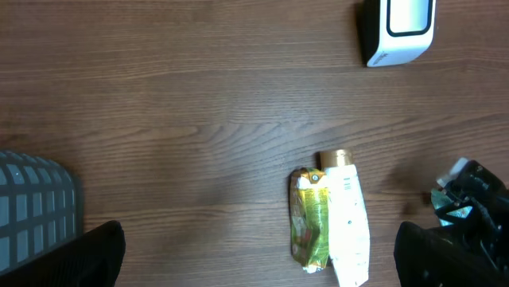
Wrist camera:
To grasp the grey basket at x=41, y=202, the jaws have to slide left.
The forward offset of the grey basket from the gripper's fingertips along the gripper's axis is 15.2 cm.
